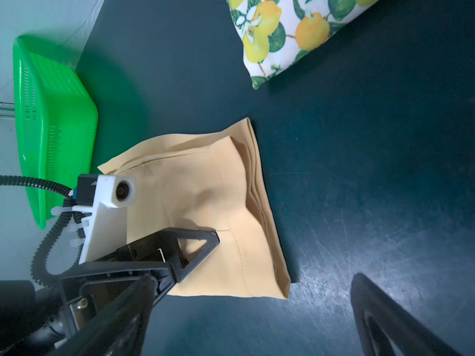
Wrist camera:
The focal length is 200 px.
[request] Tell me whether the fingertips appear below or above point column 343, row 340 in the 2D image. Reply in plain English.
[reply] The fingertips appear above point column 343, row 340 in the 2D image.
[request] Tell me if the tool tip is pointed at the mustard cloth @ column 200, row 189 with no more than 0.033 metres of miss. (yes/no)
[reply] no
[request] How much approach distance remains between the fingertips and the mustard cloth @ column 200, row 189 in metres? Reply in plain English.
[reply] The approach-axis offset between the TCP and the mustard cloth @ column 200, row 189 is 0.156 metres.
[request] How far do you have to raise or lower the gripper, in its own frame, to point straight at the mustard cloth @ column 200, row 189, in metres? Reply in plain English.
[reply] The up/down move of the end effector in its own frame that lines it up with the mustard cloth @ column 200, row 189 is 0.044 metres down.
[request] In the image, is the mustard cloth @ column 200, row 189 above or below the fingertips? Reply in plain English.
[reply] The mustard cloth @ column 200, row 189 appears above the fingertips in the image.
